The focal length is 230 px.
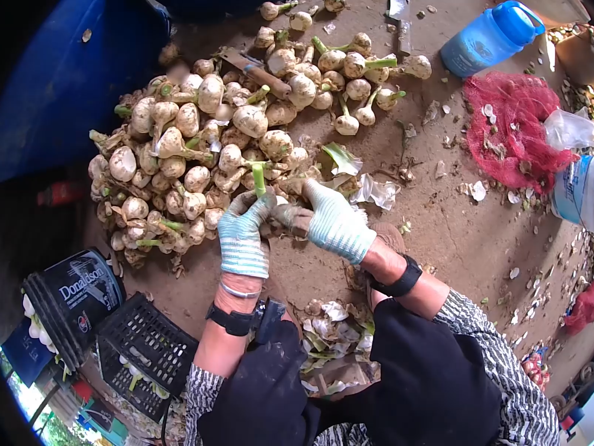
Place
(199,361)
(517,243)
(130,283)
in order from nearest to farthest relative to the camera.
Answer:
(199,361)
(517,243)
(130,283)

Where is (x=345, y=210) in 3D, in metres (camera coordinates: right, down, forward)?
(0.057, -0.015, 0.265)

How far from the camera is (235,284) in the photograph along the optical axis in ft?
0.858

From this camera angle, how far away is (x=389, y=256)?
0.825 ft

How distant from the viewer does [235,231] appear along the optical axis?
0.872 ft

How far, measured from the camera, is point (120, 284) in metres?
0.561

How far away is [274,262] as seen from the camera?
0.519 m

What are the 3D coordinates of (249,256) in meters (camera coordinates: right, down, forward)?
(-0.056, 0.038, 0.263)

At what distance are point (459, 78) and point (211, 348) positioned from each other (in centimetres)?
72.9

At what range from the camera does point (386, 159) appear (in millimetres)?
442

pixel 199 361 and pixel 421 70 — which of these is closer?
pixel 199 361

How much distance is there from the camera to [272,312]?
298 millimetres

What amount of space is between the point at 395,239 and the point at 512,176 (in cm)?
38.5

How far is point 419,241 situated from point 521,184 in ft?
1.197

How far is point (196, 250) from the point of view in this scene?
527 millimetres

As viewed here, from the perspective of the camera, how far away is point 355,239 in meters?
0.253

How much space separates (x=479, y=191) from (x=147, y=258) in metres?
0.897

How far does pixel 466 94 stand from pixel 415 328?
1.755ft

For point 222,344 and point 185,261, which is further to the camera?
point 185,261

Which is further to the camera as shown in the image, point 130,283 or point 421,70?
point 130,283

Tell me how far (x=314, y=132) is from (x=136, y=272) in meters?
0.629

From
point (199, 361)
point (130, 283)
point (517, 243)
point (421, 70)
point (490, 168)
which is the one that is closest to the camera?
point (199, 361)

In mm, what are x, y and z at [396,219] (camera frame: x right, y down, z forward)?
(217, -8, 465)
